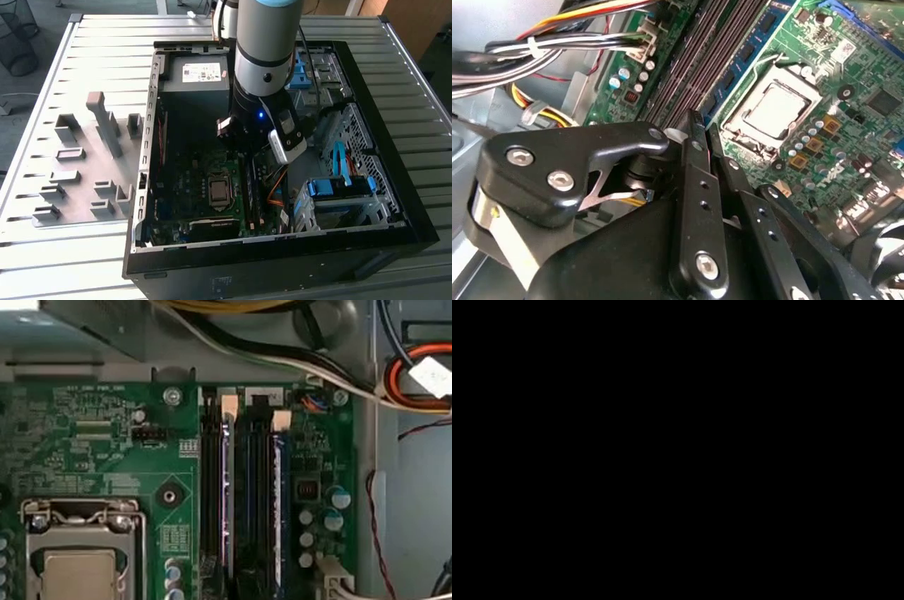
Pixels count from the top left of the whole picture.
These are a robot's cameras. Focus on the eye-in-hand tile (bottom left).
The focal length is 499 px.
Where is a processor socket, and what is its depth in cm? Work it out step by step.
Position in the image: (78, 585)
Opposite edges: (27, 572), (145, 566)
Size in pixels = sqrt((145 - 27)^2 + (572 - 566)^2) = 118 px
Real size ≈ 5.0 cm
Depth = focal length * real size / size in pixels = 499 * 5.0 / 118 = 21.1 cm
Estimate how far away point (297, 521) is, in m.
0.208
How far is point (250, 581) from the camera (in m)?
0.127
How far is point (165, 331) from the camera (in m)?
0.225
